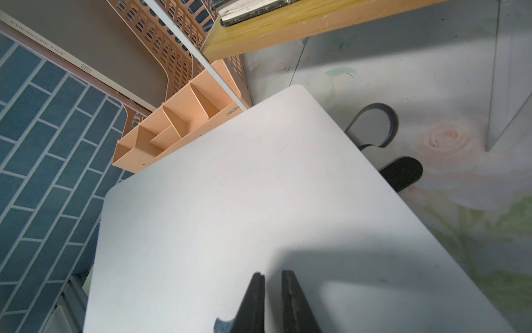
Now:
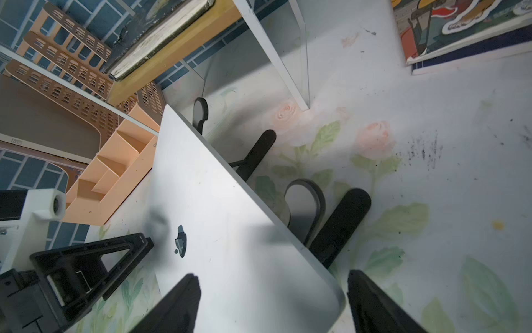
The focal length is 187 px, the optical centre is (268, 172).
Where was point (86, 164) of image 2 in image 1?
[150, 111]
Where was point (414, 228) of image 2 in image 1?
out of view
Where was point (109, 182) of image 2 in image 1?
[169, 139]
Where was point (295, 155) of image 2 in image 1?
[459, 220]
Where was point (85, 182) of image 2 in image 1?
[145, 131]
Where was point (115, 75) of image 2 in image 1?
[224, 16]
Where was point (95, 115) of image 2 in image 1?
[165, 54]
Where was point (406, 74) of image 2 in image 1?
out of view
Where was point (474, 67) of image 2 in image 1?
out of view
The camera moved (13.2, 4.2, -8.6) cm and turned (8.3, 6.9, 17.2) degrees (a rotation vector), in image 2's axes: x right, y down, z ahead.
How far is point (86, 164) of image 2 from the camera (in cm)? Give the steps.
In image 1: (150, 111)
Lens distortion: small
Corrected for the turn = (150, 111) rotated by (-8.3, -6.9, -17.2) degrees = (109, 178)
Shift in x = 109 - 86 = 23 px
Pixels from centre = 109 - 268 = -159 px
Depth = (focal length * move right - pixels from centre * move ahead) / shift = (187 * 13.2 - (-159) * (-8.6)) / 23 = (2468.4 - 1367.4) / 23 = 1101 / 23 = 47.9 cm
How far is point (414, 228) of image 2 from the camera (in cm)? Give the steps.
In image 1: out of view, so can't triangulate
Estimated depth ~ 18.8 cm
